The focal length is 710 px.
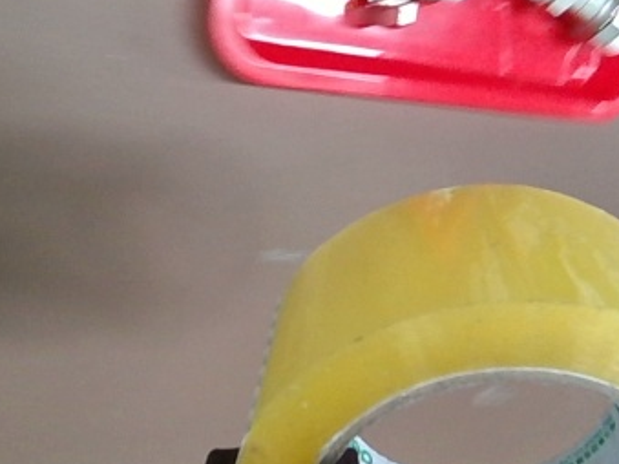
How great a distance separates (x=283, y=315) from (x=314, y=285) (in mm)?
14

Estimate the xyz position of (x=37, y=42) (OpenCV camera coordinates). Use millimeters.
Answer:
(-153, -106, 399)

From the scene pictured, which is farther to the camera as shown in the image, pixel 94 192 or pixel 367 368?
pixel 94 192

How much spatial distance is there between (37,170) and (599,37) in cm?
39.1

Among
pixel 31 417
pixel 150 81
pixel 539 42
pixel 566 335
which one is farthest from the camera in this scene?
pixel 539 42

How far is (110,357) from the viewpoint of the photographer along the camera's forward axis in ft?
1.544

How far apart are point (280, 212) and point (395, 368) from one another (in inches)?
14.30

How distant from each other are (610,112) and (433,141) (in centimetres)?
14.1

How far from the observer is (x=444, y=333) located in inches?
4.77

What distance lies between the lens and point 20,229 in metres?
0.426

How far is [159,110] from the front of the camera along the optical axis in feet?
1.429

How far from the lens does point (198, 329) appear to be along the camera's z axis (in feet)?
1.603

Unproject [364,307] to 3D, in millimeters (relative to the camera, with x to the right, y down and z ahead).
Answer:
(10, 14, 132)

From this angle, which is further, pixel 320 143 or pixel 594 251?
pixel 320 143

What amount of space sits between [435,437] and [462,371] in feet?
1.653

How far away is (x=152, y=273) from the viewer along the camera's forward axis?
465 millimetres

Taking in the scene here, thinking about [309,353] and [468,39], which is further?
[468,39]

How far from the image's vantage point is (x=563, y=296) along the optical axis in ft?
0.390

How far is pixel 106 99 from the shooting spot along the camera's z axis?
0.422m

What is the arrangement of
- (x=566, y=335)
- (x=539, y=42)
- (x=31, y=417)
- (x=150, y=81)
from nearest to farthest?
(x=566, y=335) < (x=150, y=81) < (x=31, y=417) < (x=539, y=42)

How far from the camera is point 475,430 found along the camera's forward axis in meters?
0.614

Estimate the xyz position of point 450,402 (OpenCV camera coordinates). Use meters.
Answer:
(0.118, 0.143, 0.593)

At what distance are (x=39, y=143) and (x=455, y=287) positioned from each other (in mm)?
350
